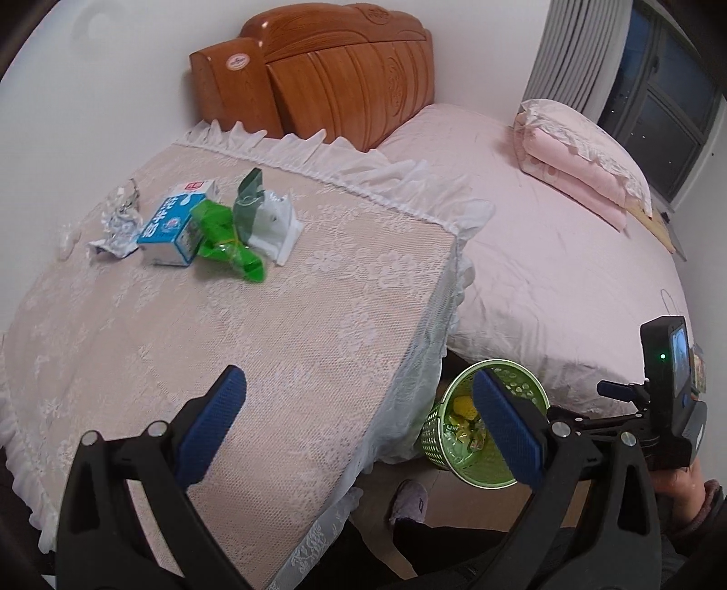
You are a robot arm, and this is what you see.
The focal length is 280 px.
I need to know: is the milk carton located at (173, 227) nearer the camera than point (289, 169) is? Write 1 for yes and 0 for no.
1
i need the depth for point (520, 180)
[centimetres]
97.0 cm
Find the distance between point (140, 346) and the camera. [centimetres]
21.2 cm
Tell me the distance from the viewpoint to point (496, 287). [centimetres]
65.6 cm
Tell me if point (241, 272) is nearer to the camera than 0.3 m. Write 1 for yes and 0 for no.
1
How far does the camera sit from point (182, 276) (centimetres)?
25.8 cm
